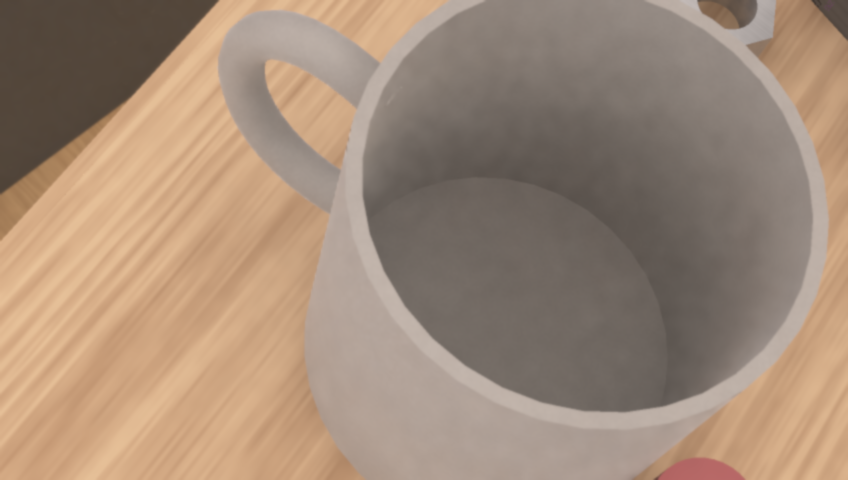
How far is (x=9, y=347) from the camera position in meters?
0.346

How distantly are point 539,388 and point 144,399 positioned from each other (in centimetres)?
9.1

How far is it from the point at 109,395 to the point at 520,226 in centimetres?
10.6

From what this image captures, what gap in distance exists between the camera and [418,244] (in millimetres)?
366

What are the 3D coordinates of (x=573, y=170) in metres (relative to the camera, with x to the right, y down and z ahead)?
(0.036, -0.017, 0.363)

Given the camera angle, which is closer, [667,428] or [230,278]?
[667,428]

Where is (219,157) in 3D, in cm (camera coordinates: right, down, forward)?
(-5.0, -2.0, 37.1)

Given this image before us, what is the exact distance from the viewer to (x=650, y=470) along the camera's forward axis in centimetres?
35.8

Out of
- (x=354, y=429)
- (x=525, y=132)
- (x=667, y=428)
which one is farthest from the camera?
(x=525, y=132)

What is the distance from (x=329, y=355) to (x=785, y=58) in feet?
0.531

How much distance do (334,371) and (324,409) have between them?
0.089 feet

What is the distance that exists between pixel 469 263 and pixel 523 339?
0.074ft

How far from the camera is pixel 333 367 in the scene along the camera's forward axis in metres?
0.318

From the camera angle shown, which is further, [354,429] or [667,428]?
[354,429]

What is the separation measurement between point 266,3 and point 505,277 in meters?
0.094

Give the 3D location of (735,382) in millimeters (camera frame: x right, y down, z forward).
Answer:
(54, 25, 267)

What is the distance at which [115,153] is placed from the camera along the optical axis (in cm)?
36.7

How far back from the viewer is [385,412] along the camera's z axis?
0.301 meters

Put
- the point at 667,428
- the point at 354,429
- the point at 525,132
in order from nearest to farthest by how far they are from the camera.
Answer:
the point at 667,428 < the point at 354,429 < the point at 525,132

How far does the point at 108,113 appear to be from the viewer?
5.342 ft

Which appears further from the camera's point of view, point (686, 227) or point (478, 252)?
point (478, 252)

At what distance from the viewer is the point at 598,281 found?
37.0cm

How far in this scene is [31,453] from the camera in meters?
0.338
